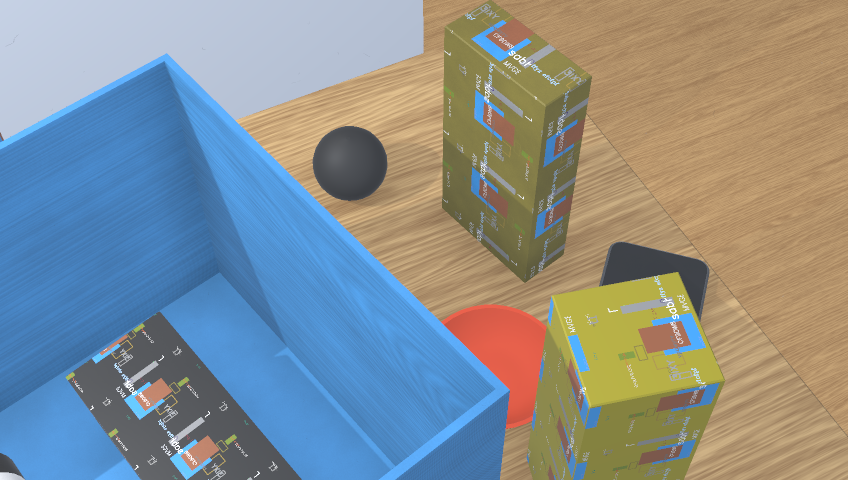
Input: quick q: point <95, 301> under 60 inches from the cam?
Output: yep
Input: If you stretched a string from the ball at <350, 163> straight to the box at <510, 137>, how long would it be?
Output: The ball at <350, 163> and the box at <510, 137> are 6.0 inches apart.
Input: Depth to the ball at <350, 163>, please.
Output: The distance from the camera to the ball at <350, 163> is 33.0 inches.
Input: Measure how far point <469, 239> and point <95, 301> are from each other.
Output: The vector from point <469, 239> to point <95, 301> has a length of 11.0 inches.
